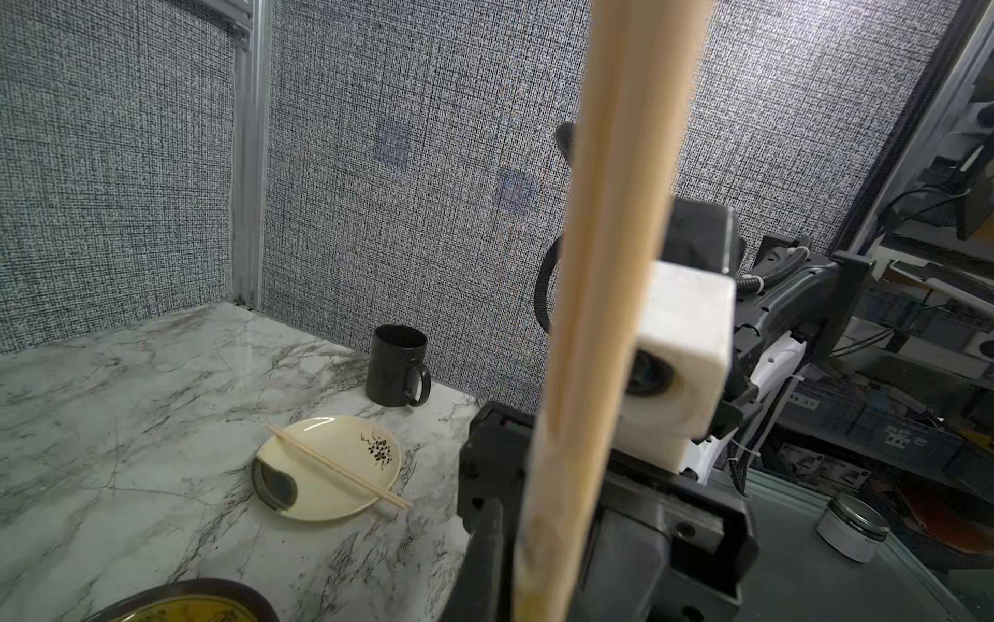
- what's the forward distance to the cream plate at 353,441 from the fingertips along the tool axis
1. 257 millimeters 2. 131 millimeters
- 1
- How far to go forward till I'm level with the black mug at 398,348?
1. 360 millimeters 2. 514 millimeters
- 1
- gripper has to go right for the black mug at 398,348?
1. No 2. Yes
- 1
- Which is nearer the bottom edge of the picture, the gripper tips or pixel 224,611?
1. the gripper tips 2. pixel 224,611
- 2
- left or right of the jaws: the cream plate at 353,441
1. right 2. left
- 2
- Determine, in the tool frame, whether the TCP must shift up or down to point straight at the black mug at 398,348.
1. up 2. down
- 2
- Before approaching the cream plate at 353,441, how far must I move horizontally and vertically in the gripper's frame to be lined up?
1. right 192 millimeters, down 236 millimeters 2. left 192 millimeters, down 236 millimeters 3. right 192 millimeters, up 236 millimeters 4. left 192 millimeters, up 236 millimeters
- 2
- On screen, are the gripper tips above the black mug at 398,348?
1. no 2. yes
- 1
